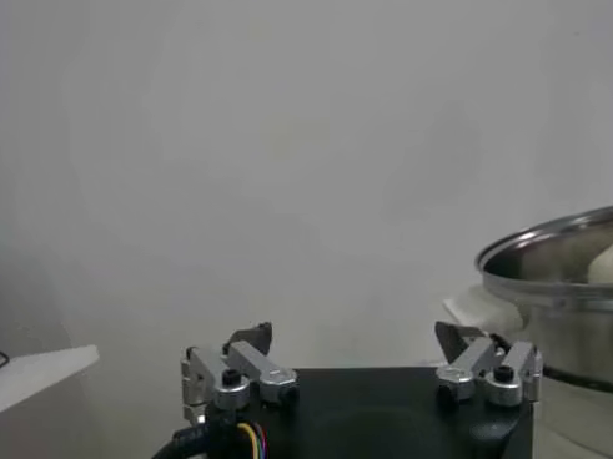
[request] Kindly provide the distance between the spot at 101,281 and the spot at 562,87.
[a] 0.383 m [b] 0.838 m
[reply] b
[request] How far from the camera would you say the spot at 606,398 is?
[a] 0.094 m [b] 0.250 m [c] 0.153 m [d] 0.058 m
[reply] b
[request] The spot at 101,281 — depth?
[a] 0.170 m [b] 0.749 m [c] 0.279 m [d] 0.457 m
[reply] b
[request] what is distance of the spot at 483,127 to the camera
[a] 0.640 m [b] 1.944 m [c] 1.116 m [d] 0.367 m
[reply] a
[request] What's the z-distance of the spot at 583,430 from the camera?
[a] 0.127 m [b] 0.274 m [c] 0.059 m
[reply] b
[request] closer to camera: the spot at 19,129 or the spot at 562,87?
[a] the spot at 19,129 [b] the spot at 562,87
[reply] b
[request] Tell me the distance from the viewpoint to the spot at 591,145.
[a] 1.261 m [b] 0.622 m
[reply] b
